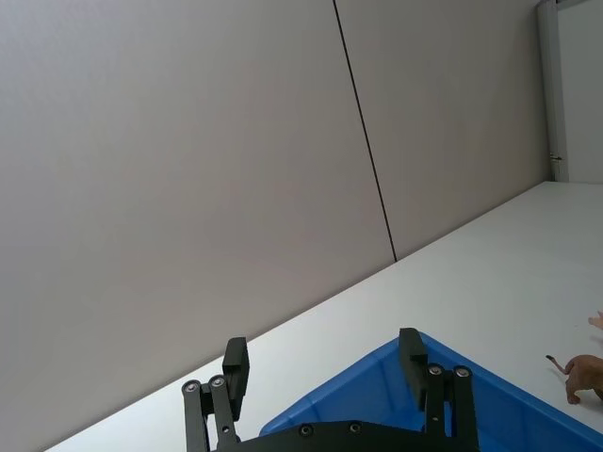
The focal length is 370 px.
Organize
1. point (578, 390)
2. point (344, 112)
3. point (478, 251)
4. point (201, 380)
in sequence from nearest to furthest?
point (578, 390) → point (201, 380) → point (344, 112) → point (478, 251)

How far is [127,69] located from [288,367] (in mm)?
400

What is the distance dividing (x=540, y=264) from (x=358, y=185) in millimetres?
284

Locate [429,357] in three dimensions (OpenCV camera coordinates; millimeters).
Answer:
(112, 122, 328)

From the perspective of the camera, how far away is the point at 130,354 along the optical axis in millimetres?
456

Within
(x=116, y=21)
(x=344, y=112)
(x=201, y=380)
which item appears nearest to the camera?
(x=116, y=21)

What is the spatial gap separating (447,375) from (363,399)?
190 mm

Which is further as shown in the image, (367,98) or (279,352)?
(367,98)

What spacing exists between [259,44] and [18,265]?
15.00 inches

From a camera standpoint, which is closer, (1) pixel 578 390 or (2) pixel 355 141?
(1) pixel 578 390

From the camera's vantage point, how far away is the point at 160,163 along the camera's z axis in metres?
0.445

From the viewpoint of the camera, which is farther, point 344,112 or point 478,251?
point 478,251

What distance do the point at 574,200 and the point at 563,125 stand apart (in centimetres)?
15.2

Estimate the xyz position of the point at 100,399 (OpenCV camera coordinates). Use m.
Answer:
(-0.246, 0.218, 0.447)

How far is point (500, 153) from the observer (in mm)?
726

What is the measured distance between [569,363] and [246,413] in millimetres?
315

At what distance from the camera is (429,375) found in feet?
0.499

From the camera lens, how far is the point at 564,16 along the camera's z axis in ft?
2.132

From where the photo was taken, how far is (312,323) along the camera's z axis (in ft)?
1.750

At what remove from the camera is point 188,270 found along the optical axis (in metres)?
0.477

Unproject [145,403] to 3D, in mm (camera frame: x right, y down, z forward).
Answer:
(-197, 229, 459)

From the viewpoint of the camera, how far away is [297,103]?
518 millimetres

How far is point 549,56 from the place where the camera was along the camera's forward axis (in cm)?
69.3
